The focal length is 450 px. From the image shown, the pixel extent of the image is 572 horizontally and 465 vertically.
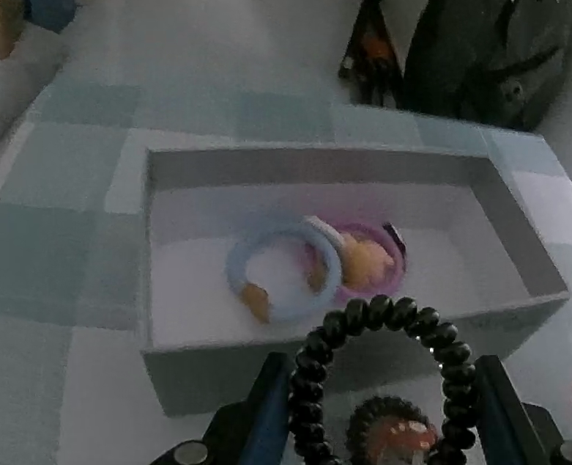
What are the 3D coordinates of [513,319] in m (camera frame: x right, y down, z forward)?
(0.095, 0.037, 0.172)

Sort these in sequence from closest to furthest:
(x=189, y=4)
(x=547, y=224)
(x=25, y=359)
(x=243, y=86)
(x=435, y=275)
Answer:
(x=25, y=359), (x=435, y=275), (x=547, y=224), (x=243, y=86), (x=189, y=4)

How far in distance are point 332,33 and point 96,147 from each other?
126.0 centimetres

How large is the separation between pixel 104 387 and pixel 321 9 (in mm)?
1565

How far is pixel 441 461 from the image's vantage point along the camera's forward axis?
9.5 centimetres

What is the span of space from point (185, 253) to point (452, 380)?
157 mm

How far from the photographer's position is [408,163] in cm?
22.6

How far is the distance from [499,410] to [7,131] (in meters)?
1.058

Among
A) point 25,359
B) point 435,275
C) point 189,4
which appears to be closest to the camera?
point 25,359

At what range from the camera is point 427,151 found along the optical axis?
22.1 centimetres

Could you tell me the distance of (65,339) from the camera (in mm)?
189

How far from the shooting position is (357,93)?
1130mm

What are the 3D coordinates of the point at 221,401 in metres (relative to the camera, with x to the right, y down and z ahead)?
(-0.028, 0.067, 0.172)

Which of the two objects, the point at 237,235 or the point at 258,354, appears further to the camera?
the point at 237,235

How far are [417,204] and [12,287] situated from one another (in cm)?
22.5

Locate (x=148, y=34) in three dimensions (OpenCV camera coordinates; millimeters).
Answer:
(-421, -564, 1184)

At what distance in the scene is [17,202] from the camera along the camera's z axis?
0.764 feet

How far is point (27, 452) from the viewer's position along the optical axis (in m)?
0.152

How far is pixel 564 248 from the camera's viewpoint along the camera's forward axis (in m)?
0.278

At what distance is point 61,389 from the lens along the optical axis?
0.571 ft

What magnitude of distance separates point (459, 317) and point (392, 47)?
117.4 centimetres

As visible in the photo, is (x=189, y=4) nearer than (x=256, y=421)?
No

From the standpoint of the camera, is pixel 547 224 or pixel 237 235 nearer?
pixel 237 235
